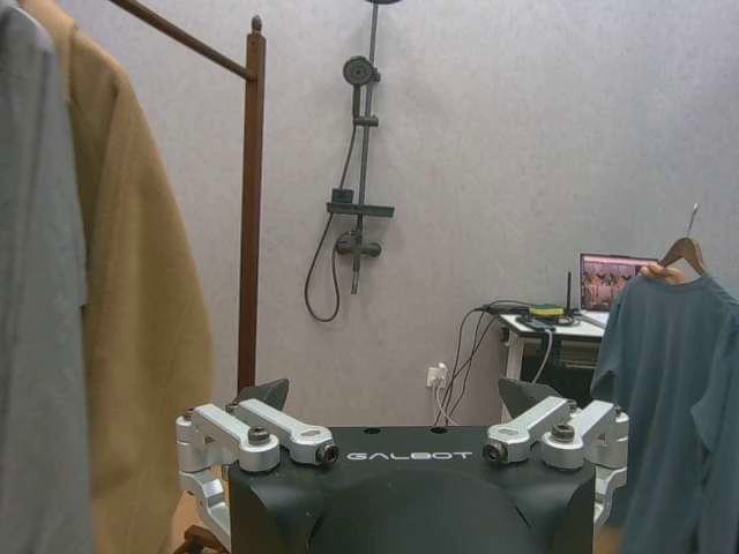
Q: Report the depth value at pixel (648, 324). Answer in cm. Leave out the unit.
A: 113.4
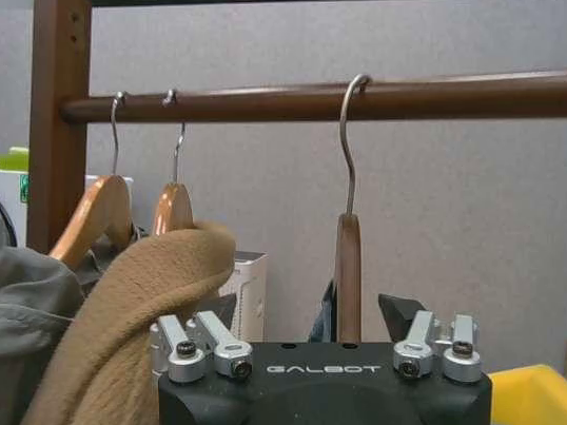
Q: Report the depth value at pixel (186, 34). Answer in cm. Leave out the unit.
A: 196.9
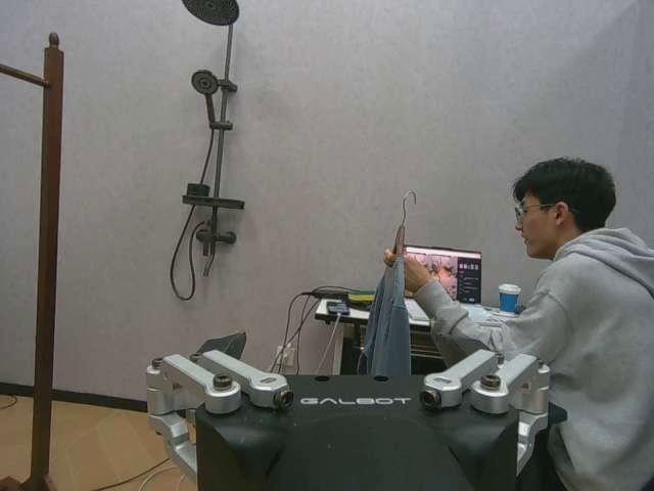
Q: Report the depth value at pixel (318, 262). Answer in cm. Leave out the unit.
A: 191.8
